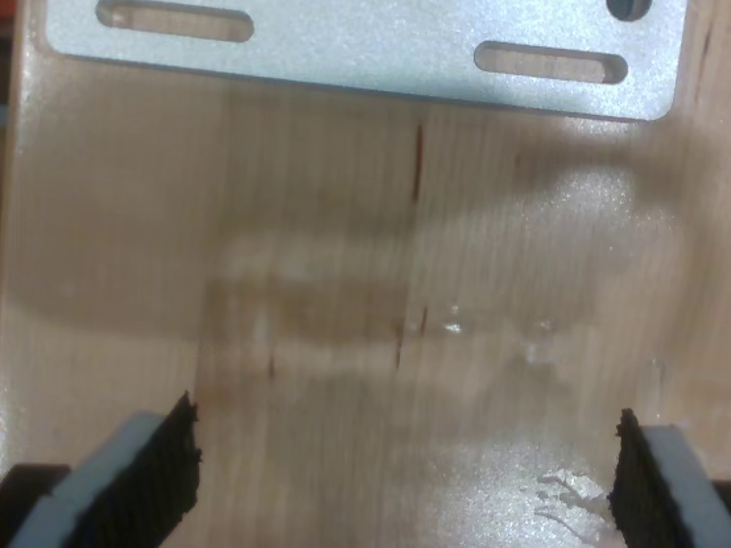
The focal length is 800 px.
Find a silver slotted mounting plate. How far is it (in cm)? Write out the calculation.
Position in the image: (356, 3)
Endpoints: (48, 16), (684, 16)
Size in the image = 684 − 48 = 636 px
True size ≈ 13.4 cm
Depth = focal length × true size / size in the image = 800 × 13.4 / 636 = 16.9 cm
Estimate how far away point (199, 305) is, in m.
0.180
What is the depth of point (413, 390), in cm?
18.2
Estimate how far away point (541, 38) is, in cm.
17.1
